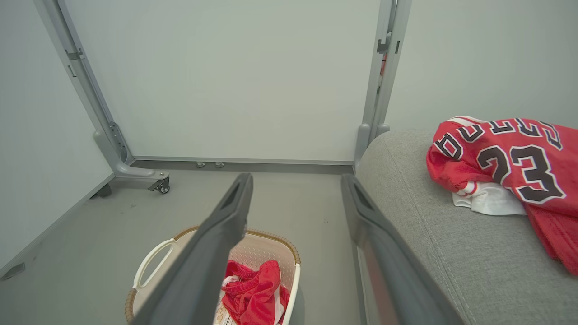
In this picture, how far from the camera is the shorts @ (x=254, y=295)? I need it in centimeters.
Approximately 42.5 centimeters.

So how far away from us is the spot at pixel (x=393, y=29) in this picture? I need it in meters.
About 0.616 meters.

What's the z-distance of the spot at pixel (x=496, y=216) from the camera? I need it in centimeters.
I'd estimate 25.4 centimeters.

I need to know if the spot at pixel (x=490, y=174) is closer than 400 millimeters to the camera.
yes

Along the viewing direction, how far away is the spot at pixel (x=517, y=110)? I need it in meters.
About 0.691 meters.

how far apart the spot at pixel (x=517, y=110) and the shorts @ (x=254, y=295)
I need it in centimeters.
Looks like 95.8 centimeters.

